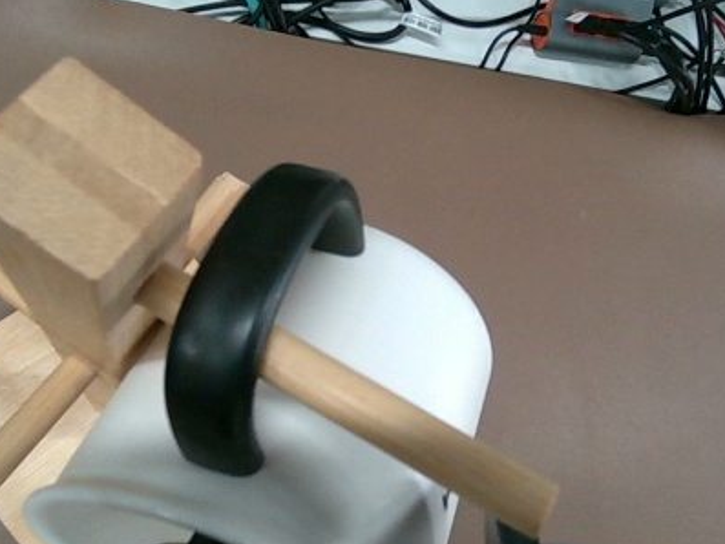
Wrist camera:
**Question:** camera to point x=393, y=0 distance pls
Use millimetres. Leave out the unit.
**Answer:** 548

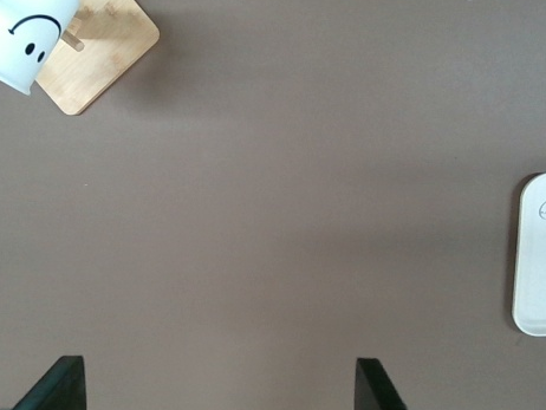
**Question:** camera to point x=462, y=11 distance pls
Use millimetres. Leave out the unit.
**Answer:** 566

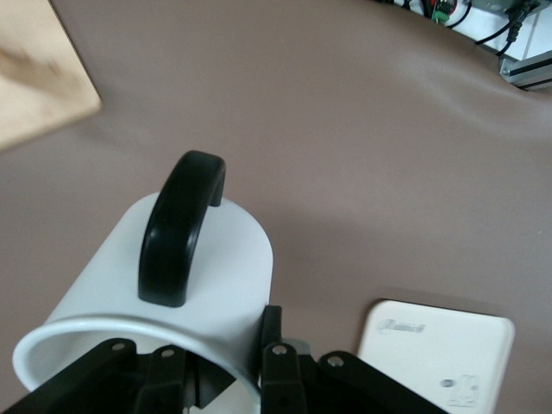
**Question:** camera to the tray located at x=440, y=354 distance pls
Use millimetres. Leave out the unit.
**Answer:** 599

